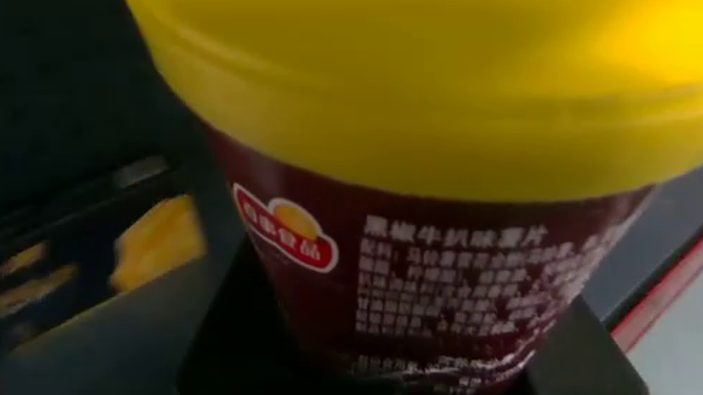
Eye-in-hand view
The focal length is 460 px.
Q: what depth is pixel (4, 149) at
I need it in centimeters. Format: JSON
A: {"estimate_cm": 30.7}
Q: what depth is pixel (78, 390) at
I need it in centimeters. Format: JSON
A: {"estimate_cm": 34.5}
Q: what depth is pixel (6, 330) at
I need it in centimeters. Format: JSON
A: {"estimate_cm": 34.7}
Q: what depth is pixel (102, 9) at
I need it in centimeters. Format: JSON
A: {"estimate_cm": 29.4}
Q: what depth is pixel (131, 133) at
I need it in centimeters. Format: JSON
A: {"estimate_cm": 36.4}
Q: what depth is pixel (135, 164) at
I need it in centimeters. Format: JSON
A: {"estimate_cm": 35.7}
